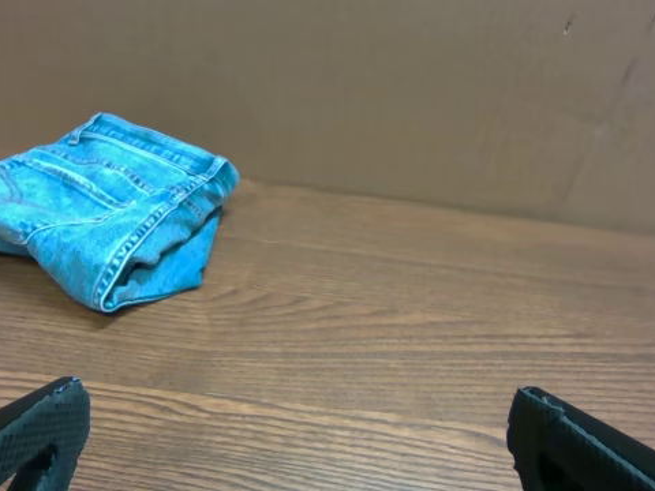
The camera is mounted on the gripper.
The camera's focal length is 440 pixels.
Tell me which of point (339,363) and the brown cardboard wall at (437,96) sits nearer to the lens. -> point (339,363)
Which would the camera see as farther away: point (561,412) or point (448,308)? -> point (448,308)
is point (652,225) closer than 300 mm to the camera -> no
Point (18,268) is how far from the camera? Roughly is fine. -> 367 mm
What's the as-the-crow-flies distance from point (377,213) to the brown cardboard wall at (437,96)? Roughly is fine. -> 162 mm
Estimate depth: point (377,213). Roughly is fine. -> 582 mm
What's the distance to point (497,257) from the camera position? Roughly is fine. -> 534 mm
